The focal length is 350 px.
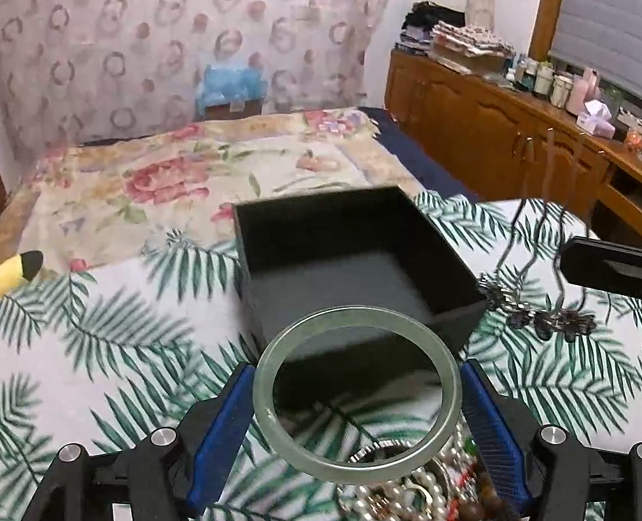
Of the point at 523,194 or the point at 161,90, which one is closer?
the point at 523,194

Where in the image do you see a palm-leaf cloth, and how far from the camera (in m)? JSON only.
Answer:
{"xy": [73, 355], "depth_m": 0.199}

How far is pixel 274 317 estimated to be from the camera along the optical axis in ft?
0.770

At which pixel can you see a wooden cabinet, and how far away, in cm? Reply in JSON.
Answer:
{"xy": [503, 128], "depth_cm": 128.9}

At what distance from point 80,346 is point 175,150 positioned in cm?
103.0

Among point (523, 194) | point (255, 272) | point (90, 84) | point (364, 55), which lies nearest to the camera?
point (255, 272)

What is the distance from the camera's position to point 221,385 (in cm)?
19.8

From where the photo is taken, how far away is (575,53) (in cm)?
118.5

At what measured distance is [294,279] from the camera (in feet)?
0.866

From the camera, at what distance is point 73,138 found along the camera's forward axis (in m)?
1.543

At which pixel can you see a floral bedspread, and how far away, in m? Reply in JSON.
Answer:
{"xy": [177, 173], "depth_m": 0.975}

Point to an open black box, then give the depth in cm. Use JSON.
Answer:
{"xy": [342, 281], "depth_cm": 26.5}

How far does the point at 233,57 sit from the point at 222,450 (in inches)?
79.64

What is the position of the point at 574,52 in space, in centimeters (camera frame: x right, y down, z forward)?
(123.0, -108.6, 119.3)

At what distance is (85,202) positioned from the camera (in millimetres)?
847

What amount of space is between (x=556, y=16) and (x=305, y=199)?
6.486 feet

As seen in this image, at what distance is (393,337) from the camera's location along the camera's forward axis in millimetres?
166

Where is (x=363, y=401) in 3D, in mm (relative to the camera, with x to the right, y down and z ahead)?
(24, 83, 195)

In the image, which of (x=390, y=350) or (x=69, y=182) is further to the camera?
(x=69, y=182)

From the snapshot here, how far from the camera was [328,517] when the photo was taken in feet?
0.470

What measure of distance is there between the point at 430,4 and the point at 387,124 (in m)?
1.020

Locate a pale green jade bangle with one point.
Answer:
[268,384]
